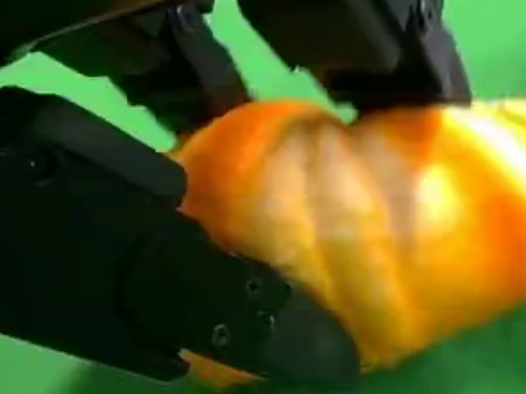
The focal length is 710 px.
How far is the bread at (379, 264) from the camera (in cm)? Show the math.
Real span ≈ 5.0 cm
Endpoints: (378, 111), (380, 367)
Span in pixels = √((380 − 378)² + (367 − 111)²) = 256 px
Distance from the camera = focal length × real span ÷ span in pixels = 710 × 5.0 ÷ 256 = 13.9 cm
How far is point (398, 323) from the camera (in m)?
0.131
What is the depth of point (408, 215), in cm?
13.1
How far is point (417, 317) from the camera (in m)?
0.133
